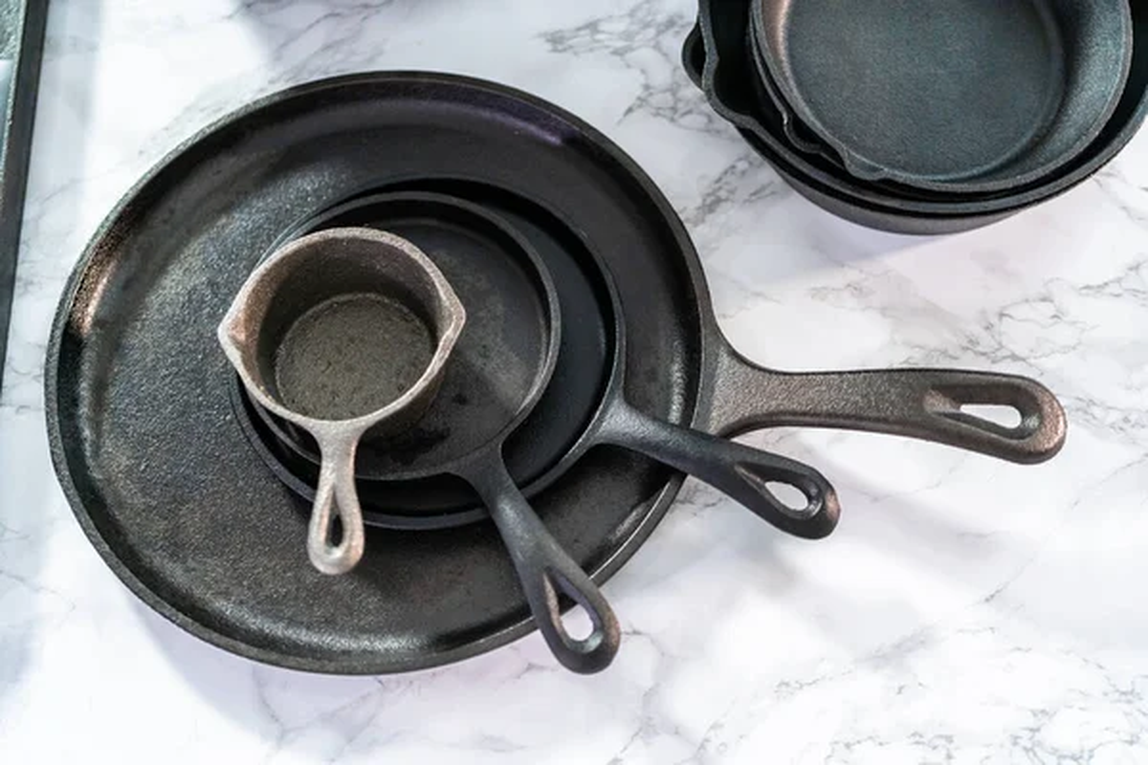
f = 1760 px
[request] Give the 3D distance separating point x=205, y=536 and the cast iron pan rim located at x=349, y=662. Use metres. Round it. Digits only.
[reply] 0.08
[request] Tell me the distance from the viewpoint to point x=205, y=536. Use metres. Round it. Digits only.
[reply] 0.71
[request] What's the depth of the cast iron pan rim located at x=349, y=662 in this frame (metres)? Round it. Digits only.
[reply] 0.68
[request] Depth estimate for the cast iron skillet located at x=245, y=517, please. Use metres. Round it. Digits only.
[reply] 0.71
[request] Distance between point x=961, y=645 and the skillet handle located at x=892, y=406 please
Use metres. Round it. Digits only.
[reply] 0.12
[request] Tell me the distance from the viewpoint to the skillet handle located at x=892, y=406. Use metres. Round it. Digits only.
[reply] 0.67
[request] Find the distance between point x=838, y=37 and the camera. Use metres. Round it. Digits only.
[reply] 0.75
